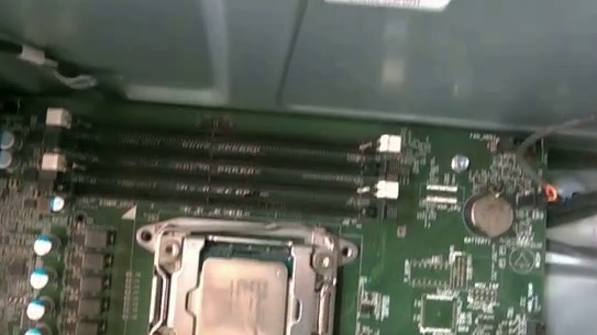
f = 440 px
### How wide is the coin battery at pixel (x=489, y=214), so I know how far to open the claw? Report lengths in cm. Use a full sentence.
The coin battery at pixel (x=489, y=214) measures 2.1 cm across.

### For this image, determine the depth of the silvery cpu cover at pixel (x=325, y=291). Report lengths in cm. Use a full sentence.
Measured from the camera, the silvery cpu cover at pixel (x=325, y=291) is 19.7 cm away.

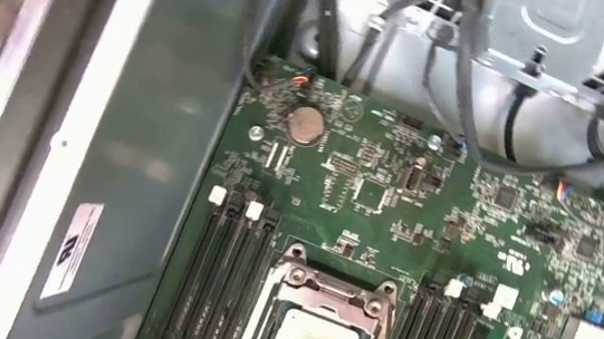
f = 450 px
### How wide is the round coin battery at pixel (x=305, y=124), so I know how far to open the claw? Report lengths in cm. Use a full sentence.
The round coin battery at pixel (x=305, y=124) measures 2.0 cm across.

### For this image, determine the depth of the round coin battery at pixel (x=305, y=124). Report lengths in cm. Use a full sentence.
Measured from the camera, the round coin battery at pixel (x=305, y=124) is 24.2 cm away.

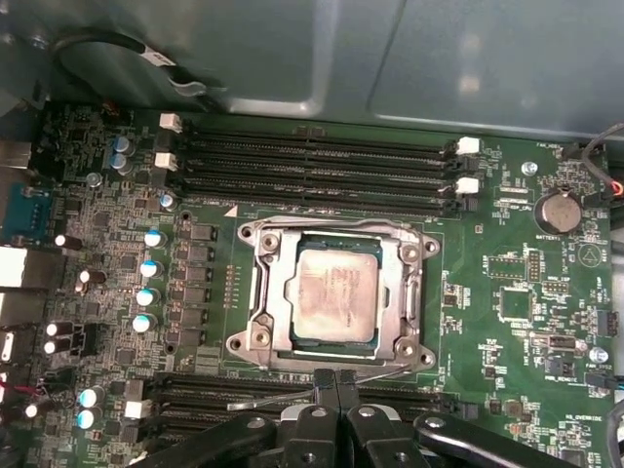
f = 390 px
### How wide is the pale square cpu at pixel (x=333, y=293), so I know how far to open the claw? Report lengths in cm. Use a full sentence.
The pale square cpu at pixel (x=333, y=293) measures 3.9 cm across.

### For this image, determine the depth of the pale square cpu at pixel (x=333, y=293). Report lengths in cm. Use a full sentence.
Measured from the camera, the pale square cpu at pixel (x=333, y=293) is 18.6 cm away.

